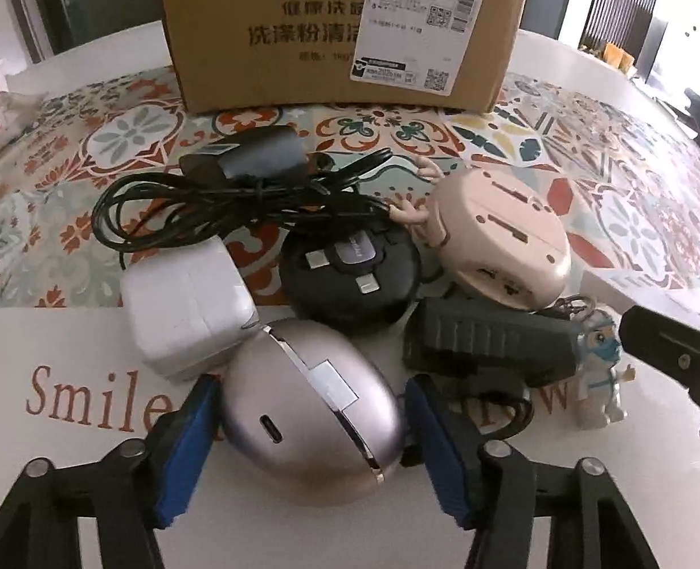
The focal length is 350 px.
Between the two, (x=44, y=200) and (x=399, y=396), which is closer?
(x=399, y=396)

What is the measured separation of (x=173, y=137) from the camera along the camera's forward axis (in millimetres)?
204

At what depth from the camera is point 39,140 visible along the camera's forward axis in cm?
21.3

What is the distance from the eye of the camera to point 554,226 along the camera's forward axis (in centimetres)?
13.6

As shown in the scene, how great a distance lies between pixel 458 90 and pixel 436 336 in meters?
0.20

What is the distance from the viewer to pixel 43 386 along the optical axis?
4.25 inches

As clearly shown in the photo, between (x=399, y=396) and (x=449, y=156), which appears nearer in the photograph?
(x=399, y=396)

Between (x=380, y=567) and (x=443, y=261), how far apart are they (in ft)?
0.38

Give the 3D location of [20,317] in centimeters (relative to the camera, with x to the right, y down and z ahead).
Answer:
(-17.3, 1.7, 12.3)

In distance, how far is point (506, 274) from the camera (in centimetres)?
12.1

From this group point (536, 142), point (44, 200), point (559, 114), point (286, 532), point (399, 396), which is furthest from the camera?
point (559, 114)

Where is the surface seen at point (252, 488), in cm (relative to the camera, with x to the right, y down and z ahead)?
(-3.2, 7.1, 10.3)

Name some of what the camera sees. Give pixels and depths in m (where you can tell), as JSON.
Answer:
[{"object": "small figurine", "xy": [602, 377], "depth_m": 0.114}, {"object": "cardboard box", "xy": [271, 19], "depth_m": 0.162}, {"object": "silver egg-shaped case", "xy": [311, 406], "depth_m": 0.091}, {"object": "white charger", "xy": [189, 315], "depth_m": 0.105}, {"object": "black cord", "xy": [226, 201]}, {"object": "black cable reel", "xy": [354, 275]}]

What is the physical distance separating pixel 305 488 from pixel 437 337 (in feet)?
0.20

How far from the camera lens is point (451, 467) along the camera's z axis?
7.6 centimetres

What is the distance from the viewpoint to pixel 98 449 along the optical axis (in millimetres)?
100

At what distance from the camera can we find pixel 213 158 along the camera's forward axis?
0.13 meters

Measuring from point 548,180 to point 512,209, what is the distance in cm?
11.1
